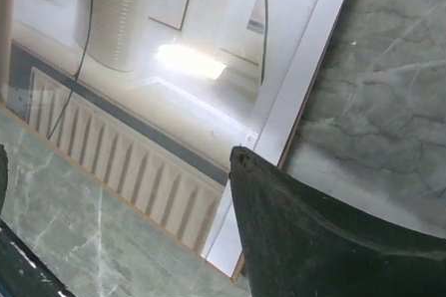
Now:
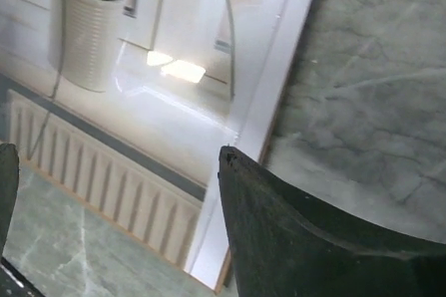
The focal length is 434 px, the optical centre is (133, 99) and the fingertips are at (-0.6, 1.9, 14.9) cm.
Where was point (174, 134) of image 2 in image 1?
[198, 116]
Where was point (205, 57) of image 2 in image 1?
[236, 37]
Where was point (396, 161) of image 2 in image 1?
[435, 151]
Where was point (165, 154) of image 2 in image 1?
[188, 136]
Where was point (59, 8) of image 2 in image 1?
out of view
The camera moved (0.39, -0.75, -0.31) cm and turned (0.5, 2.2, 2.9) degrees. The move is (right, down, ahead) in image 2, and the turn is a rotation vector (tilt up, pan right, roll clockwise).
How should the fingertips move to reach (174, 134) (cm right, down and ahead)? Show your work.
In image 1: (198, 116)
Lens distortion: small
With the camera's turn undone = (198, 116) rotated by (-0.5, -2.2, -2.9) degrees = (182, 117)
Parallax in y = 117 - 134 = -17 px
Pixels from centre = 117 - 99 = 18 px
Depth = (focal length * move down - pixels from centre * move ahead) / parallax = (434 * (-0.75) - 18 * (-0.31)) / (-17) = (-325.5 - (-5.58)) / (-17) = -319.92 / (-17) = 18.8 cm
Right of the camera = (x - centre x) * depth / focal length = (174 - 133) * 18.8 / 434 = 1.8 cm
Down from the camera = (y - centre y) * depth / focal length = (134 - 99) * 18.8 / 434 = 1.5 cm
Offset = (right, down, depth) - fingertips = (1.8, 1.5, 18.8) - (-0.6, 1.9, 14.9) = (2.4, -0.4, 3.9) cm
Would the fingertips close on that exact spot? no
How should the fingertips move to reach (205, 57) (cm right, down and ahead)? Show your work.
In image 1: (236, 37)
Lens distortion: small
With the camera's turn undone = (236, 37) rotated by (-0.5, -2.2, -2.9) degrees = (215, 37)
Parallax in y = 37 - 57 = -20 px
Pixels from centre = 37 - 99 = -62 px
Depth = (focal length * move down - pixels from centre * move ahead) / parallax = (434 * (-0.75) - (-62) * (-0.31)) / (-20) = (-325.5 - 19.22) / (-20) = -344.72 / (-20) = 17.2 cm
Right of the camera = (x - centre x) * depth / focal length = (205 - 133) * 17.2 / 434 = 2.9 cm
Down from the camera = (y - centre y) * depth / focal length = (57 - 99) * 17.2 / 434 = -1.7 cm
Offset = (right, down, depth) - fingertips = (2.9, -1.7, 17.2) - (-0.6, 1.9, 14.9) = (3.5, -3.6, 2.3) cm
Would the fingertips close on that exact spot? no
